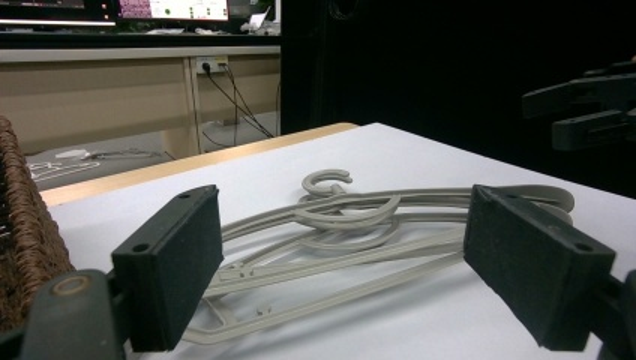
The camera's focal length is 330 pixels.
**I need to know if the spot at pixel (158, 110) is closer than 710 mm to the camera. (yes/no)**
No

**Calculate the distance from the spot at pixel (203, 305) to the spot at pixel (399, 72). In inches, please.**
42.6

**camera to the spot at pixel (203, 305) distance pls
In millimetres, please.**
258

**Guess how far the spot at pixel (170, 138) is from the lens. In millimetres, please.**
1881

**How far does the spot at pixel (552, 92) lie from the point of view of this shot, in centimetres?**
30.1

